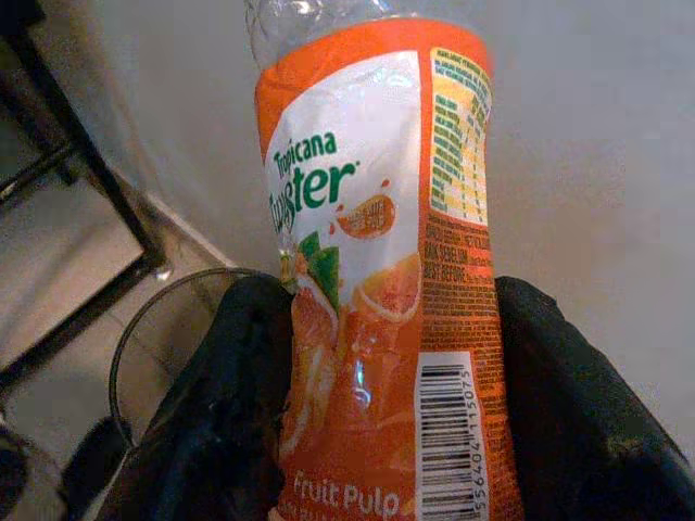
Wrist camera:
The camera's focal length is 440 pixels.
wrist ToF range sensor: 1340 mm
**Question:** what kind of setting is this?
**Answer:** Indoors, by a plain pale surface

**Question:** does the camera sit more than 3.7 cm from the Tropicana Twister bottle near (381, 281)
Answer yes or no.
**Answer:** yes

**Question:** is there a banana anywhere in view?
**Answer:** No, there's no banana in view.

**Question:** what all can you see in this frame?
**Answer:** A clear plastic bottle with an orange and white label, two black gripper fingers, a dark metal frame and a thin round rim against a pale wall or panel.

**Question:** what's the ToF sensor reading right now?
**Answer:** 1340 mm

